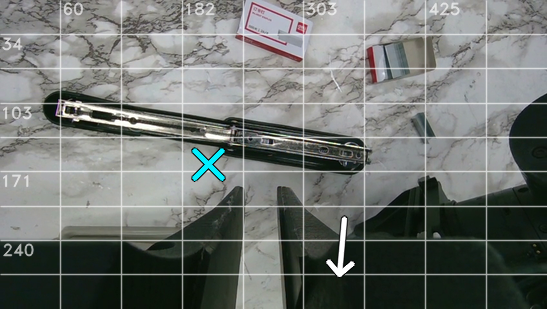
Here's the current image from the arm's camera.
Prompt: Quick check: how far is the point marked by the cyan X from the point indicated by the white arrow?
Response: Roughly 0.242m.

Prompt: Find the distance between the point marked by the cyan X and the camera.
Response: Roughly 0.268m.

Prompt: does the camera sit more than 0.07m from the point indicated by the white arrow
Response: No.

